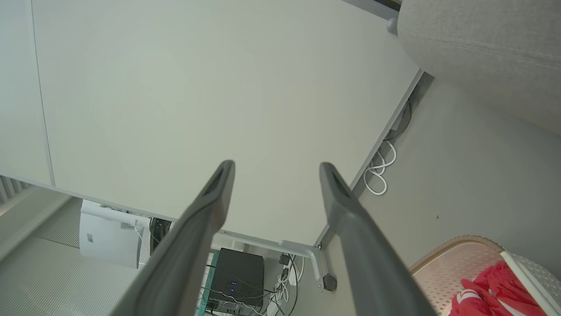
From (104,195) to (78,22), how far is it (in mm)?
648

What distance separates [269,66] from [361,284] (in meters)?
0.67

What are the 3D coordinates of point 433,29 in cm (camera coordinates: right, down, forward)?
(20.7, -17.0, 27.6)

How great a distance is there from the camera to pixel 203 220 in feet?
0.25

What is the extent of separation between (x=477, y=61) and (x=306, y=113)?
0.52 meters

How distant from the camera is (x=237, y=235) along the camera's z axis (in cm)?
100.3

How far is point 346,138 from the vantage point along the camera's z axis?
775 millimetres

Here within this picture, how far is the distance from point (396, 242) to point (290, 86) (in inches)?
23.51

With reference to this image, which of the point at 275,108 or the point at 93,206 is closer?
the point at 275,108

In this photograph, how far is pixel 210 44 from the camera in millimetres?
620

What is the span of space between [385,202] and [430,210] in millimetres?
183

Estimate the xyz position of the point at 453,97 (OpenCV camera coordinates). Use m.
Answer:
(0.508, -0.173, 0.605)

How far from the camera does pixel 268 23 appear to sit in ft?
1.96

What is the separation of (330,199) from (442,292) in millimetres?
553

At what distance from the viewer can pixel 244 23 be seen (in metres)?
0.59

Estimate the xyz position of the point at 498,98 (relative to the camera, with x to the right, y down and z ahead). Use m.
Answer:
(0.267, -0.071, 0.247)

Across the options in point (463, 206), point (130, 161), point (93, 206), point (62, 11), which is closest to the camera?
point (463, 206)

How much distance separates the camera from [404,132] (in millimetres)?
767

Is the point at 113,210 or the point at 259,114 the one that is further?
the point at 113,210

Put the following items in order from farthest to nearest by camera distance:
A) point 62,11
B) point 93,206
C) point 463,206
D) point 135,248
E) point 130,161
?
1. point 135,248
2. point 93,206
3. point 130,161
4. point 62,11
5. point 463,206

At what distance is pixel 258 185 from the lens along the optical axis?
0.87m

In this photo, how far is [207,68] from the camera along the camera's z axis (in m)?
0.65

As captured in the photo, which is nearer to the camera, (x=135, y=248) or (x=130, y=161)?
(x=130, y=161)
